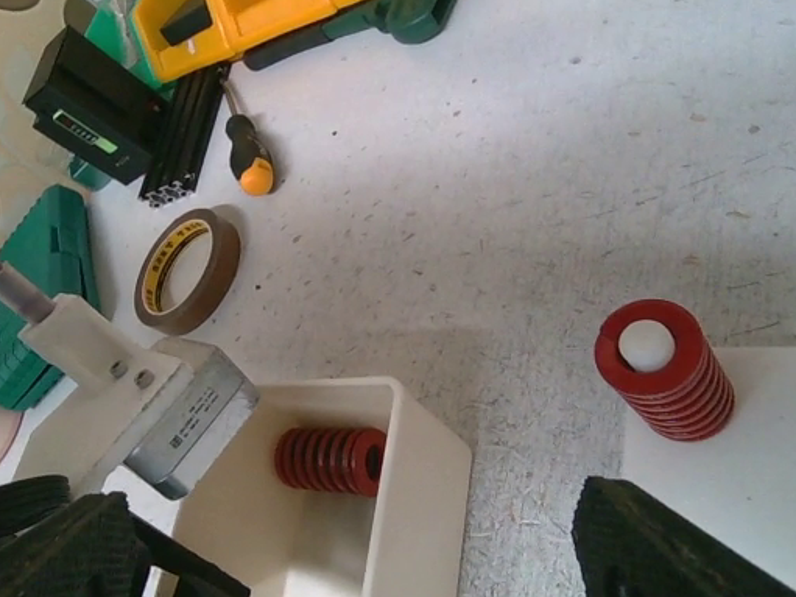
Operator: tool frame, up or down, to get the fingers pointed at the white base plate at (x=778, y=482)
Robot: Down
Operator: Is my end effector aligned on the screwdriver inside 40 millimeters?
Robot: No
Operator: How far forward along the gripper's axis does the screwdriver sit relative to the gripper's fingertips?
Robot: 369 millimeters
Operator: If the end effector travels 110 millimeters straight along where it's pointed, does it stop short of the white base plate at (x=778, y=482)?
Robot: No
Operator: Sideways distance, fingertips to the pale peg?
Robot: Right: 86 millimeters
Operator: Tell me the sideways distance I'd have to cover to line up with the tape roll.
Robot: Left: 124 millimeters
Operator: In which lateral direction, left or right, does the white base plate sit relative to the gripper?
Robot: Right
